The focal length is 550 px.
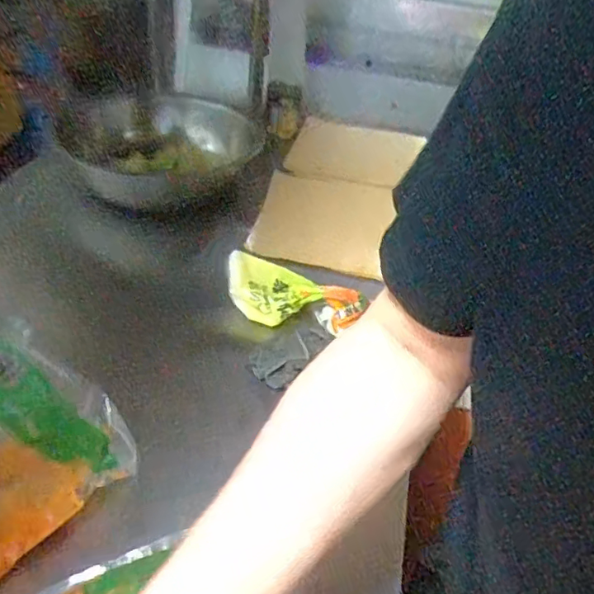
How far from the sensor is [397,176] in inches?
56.74

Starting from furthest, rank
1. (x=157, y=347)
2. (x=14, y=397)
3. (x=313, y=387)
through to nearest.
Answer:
1. (x=157, y=347)
2. (x=14, y=397)
3. (x=313, y=387)

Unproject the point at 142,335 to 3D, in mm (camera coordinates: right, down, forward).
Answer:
(-192, 48, 682)

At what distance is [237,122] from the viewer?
121.9cm

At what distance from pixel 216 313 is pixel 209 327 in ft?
0.10

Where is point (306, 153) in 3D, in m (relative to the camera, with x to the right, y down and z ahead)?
(0.023, -0.348, 1.339)

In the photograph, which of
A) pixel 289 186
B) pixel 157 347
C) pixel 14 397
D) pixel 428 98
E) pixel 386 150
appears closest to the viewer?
pixel 14 397

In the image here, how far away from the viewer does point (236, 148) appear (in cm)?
125.3

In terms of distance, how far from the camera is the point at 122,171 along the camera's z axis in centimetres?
96.0

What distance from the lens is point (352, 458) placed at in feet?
1.18

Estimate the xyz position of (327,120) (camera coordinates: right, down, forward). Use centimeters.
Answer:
(7.5, -43.8, 136.8)

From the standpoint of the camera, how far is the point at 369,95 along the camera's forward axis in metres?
1.50

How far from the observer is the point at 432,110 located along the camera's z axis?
1.62 m

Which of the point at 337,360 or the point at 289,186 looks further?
the point at 289,186

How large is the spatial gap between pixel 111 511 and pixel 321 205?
0.92 metres

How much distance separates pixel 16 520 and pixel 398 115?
143.6 cm

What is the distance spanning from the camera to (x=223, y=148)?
3.887 feet

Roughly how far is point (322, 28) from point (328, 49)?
0.10 m

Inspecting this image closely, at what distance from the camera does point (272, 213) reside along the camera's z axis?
3.776ft

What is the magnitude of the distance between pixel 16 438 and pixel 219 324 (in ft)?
0.97

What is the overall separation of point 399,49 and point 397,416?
119.9 centimetres

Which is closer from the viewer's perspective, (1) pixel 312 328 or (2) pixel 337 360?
(2) pixel 337 360

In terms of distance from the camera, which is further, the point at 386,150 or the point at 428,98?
the point at 428,98
